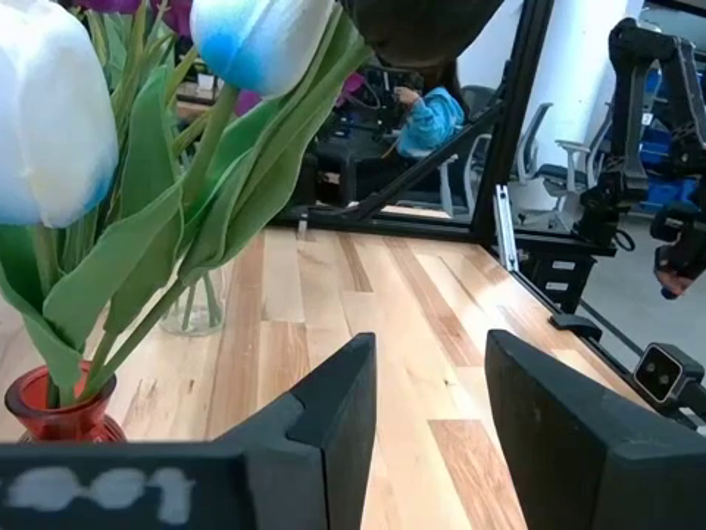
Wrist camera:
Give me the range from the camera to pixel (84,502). 3.7 centimeters
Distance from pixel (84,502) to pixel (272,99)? 10.7 centimeters
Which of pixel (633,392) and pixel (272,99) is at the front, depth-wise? pixel (272,99)
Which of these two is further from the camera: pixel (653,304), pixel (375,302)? pixel (653,304)
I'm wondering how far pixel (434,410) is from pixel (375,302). 19.2 centimeters
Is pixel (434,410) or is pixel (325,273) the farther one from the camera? pixel (325,273)
